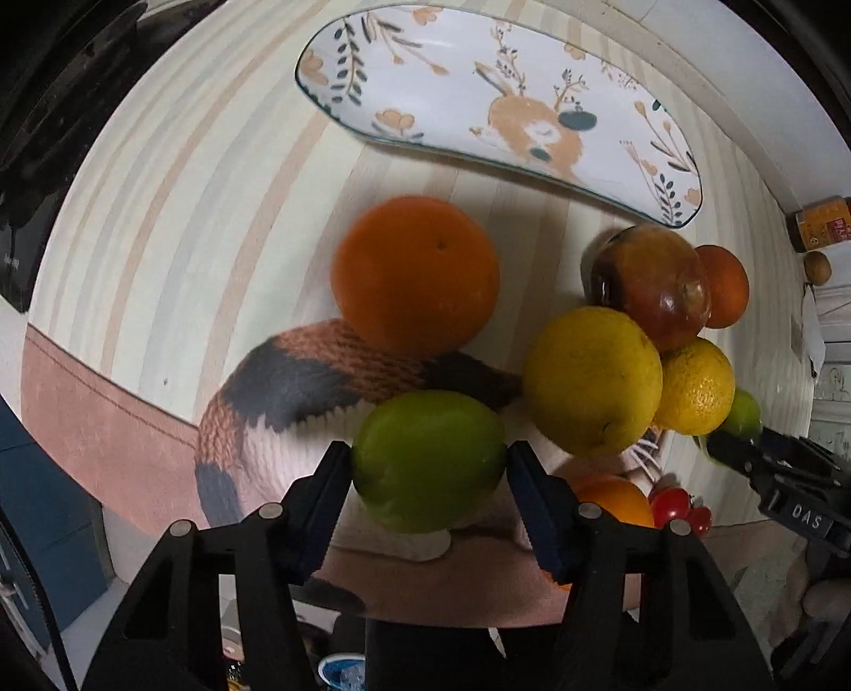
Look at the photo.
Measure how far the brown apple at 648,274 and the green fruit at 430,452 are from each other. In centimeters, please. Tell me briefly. About 11.6 cm, straight-line.
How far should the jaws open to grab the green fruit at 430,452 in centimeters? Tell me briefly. 5.3 cm, roughly.
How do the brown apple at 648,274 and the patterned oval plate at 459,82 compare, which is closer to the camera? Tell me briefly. The brown apple is the nearer one.
